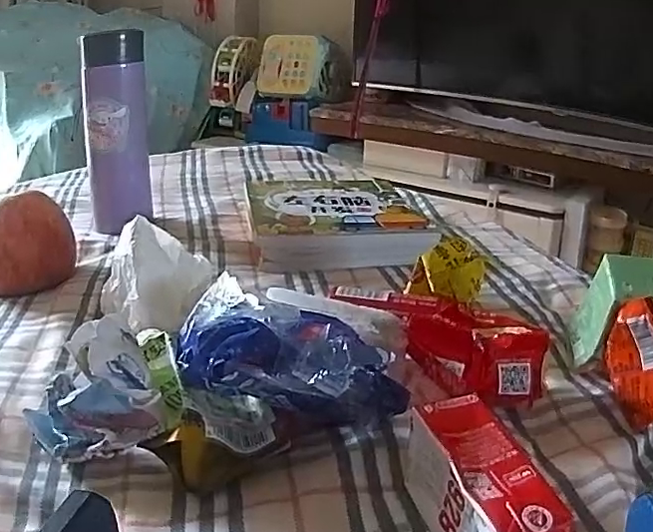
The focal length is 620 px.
From the viewpoint of this photo, the surface at x=617, y=513 is 24.2 cm away.
From where the picture was taken, the surface at x=555, y=29 is about 139.2 cm away.
The camera is separated from the surface at x=546, y=378 by 34.9 cm.
The estimated distance from the surface at x=633, y=333 to the surface at x=546, y=378 is 7.6 cm.
